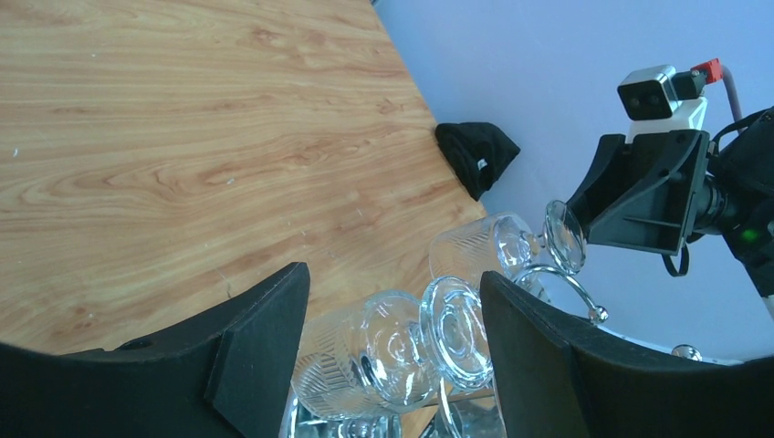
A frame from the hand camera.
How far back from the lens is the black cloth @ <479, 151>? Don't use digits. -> Thirty inches.
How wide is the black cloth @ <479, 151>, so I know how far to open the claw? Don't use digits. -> Six inches.
